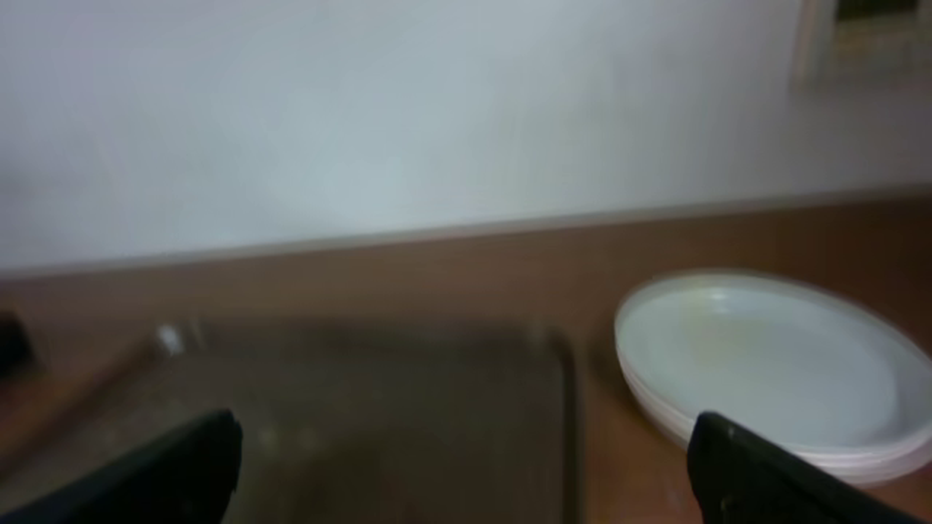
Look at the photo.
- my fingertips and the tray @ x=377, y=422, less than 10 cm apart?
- Nope
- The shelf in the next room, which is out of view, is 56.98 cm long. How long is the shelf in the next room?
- 56.98 cm
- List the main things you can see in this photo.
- White round dish or lid, dark flat panel or tray, brown surface, pale wall, black gripper fingers
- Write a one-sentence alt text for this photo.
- A blurry view from a gripper shows a white round dish or lid beside a dark rectangular panel or tray on a brown surface.
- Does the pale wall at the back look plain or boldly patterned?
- Mostly plain
